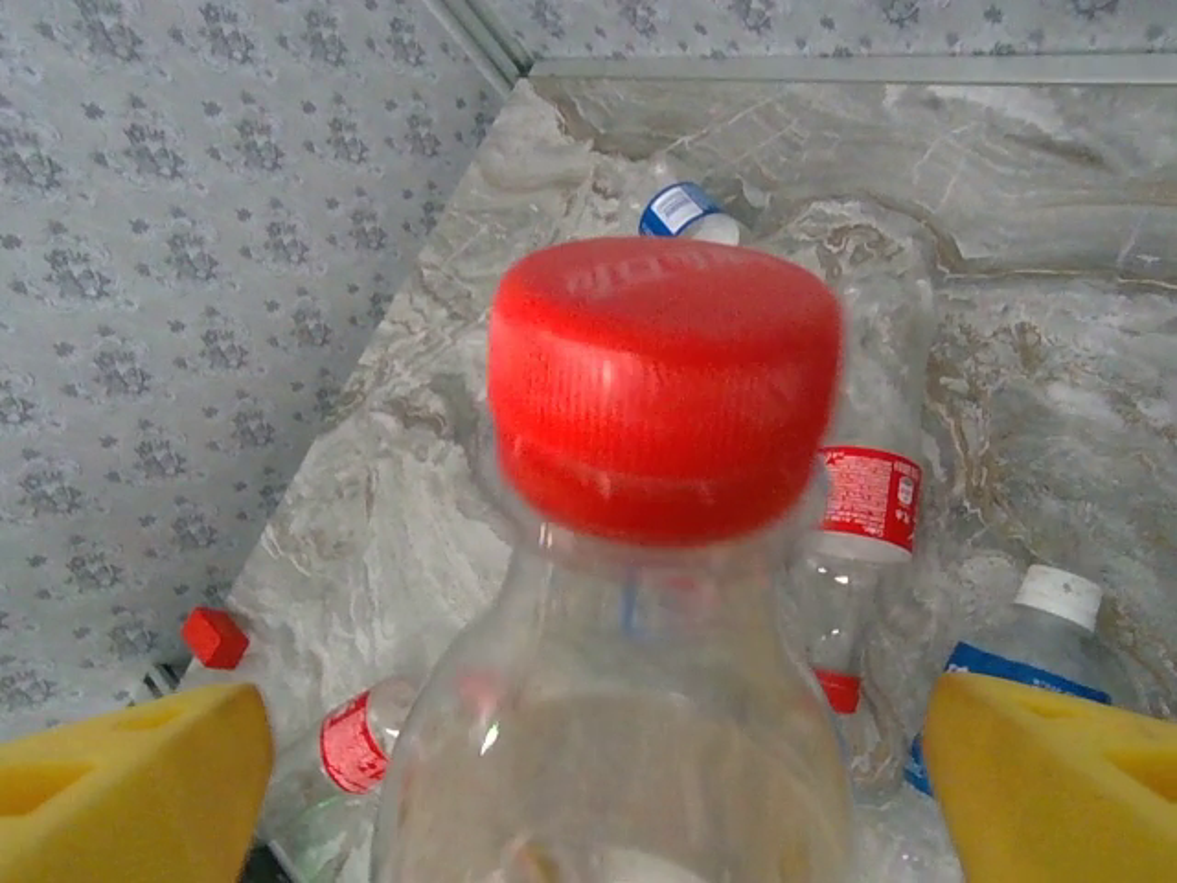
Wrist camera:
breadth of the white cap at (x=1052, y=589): 2.0 cm
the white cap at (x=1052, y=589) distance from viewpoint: 31.2 cm
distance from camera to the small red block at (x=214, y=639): 63.0 cm
